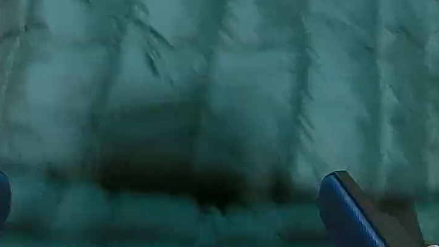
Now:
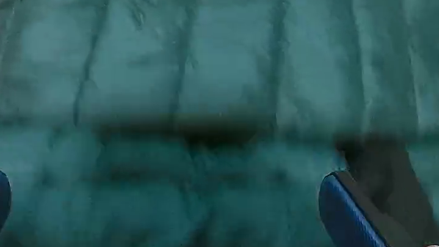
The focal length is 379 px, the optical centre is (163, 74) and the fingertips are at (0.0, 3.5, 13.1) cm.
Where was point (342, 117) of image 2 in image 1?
[357, 174]
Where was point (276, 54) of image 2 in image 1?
[296, 107]
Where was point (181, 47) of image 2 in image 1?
[198, 96]
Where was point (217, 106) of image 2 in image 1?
[232, 162]
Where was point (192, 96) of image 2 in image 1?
[206, 151]
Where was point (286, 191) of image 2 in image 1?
out of view
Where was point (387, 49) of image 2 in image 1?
[407, 103]
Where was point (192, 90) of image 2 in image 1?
[206, 144]
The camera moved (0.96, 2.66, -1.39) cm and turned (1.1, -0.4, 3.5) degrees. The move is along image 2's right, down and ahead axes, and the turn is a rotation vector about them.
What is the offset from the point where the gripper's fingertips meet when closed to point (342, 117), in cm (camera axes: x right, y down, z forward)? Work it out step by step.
Same point in image 1: (357, 174)
Lens distortion: too large to triangulate
Depth: about 18.1 cm
Right of the camera: about 9.3 cm
Down from the camera: about 2.3 cm
From the fingertips = (right, down, depth) - fingertips = (9.3, 2.3, 18.1) - (0.0, 3.5, 13.1) = (9.3, -1.2, 5.0) cm
Between the fingers? no
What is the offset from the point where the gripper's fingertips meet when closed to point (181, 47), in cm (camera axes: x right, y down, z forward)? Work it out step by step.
Same point in image 1: (198, 96)
Lens distortion: small
Without the rotation = (198, 96) rotated by (-1.1, 0.4, -3.5) degrees = (202, 101)
Shift in y = 101 - 47 = 54 px
Pixels from centre = 101 - 74 = 27 px
Depth = (focal length * move down - pixels from centre * move ahead) / shift = (379 * 2.66 - 27 * (-1.39)) / 54 = (1008.14 - (-37.53)) / 54 = 1045.67 / 54 = 19.4 cm
Right of the camera = (x - centre x) * depth / focal length = (181 - 163) * 19.4 / 379 = 0.9 cm
Down from the camera = (y - centre y) * depth / focal length = (47 - 74) * 19.4 / 379 = -1.4 cm
From the fingertips = (right, down, depth) - fingertips = (0.9, -1.4, 19.4) - (0.0, 3.5, 13.1) = (0.9, -4.9, 6.3) cm
Between the fingers? no
